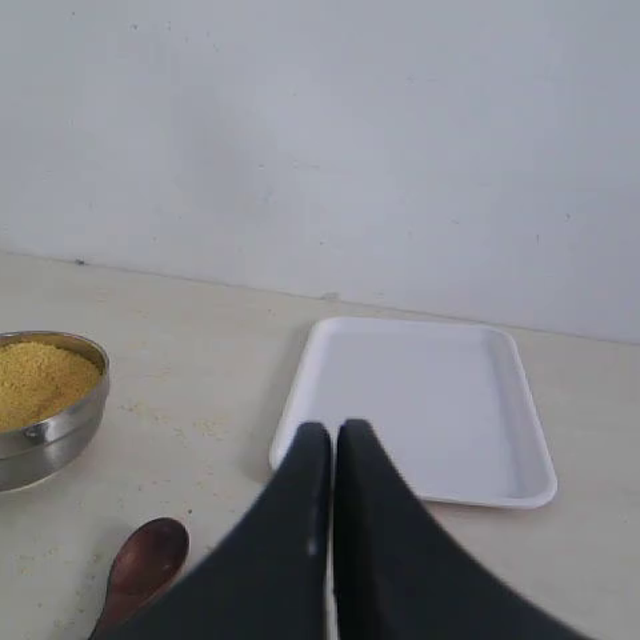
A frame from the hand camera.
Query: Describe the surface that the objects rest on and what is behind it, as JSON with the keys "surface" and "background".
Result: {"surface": "pale, light-coloured flat surface", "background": "plain white wall"}
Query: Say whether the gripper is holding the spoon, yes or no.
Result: No, the spoon is lying on the surface.
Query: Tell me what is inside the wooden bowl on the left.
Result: The bowl is metal; it holds yellow grains.
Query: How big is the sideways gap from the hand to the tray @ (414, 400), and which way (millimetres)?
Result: Looks like 68mm to the right.
